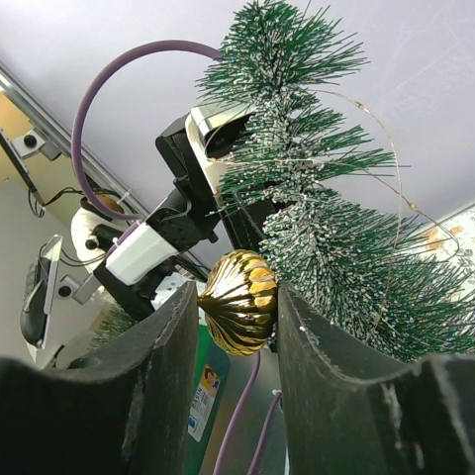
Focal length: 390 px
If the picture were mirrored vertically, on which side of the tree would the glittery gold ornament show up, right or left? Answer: left
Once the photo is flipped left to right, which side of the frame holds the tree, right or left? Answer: left
